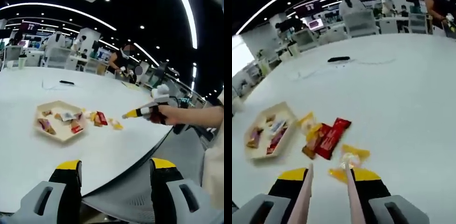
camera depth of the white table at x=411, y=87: 30 cm
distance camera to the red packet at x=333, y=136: 24 cm
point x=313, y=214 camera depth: 14 cm
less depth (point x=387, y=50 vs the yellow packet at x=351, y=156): the yellow packet at x=351, y=156
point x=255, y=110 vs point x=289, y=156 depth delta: 22 cm
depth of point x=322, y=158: 22 cm
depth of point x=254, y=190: 18 cm
